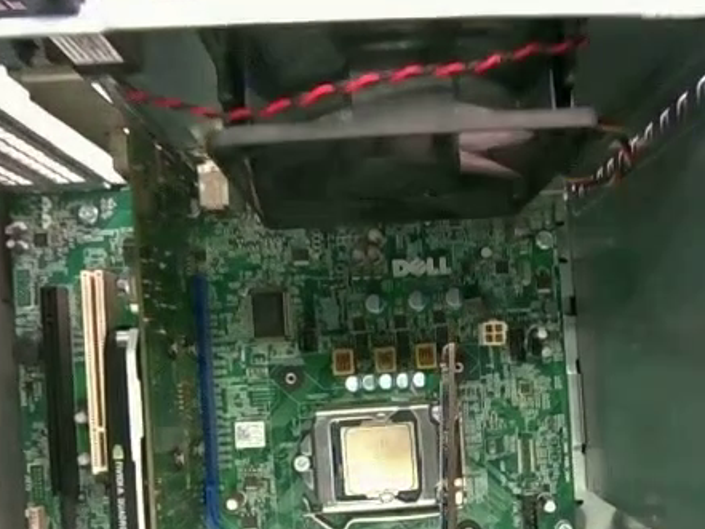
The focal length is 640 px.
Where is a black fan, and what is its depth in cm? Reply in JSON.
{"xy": [381, 133], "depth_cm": 14.3}
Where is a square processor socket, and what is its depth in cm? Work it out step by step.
Pixel: (373, 454)
Edges: (371, 408), (376, 510)
Span in the image = √((376 - 371)² + (510 - 408)²) = 102 px
Real span ≈ 4.5 cm
Distance from the camera = focal length × real span / span in the image = 640 × 4.5 / 102 = 28.2 cm
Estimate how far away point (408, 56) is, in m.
0.14
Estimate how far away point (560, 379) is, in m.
0.29
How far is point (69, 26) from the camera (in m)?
0.13
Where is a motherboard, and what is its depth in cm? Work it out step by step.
Pixel: (231, 377)
Edges: (21, 438), (569, 430)
Span in the image = √((569 - 21)² + (438 - 430)²) = 548 px
Real span ≈ 24.5 cm
Distance from the camera = focal length × real span / span in the image = 640 × 24.5 / 548 = 28.6 cm
